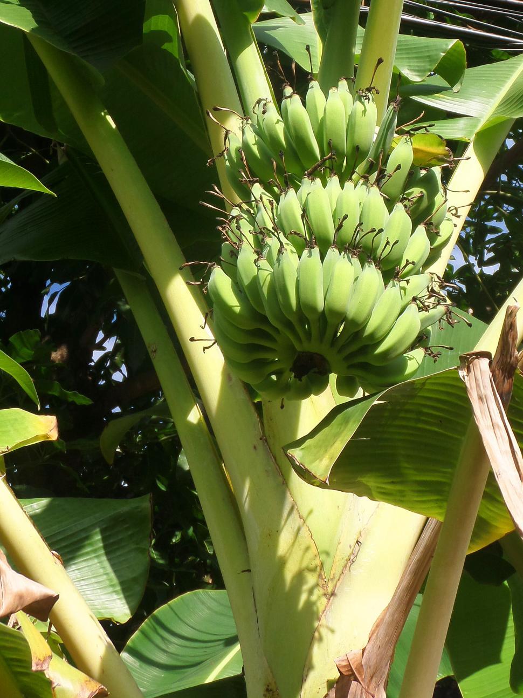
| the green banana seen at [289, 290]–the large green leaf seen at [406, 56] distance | 0.75 m. |
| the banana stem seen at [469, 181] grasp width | 0.05 m. |
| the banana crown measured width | 0.29 m. |
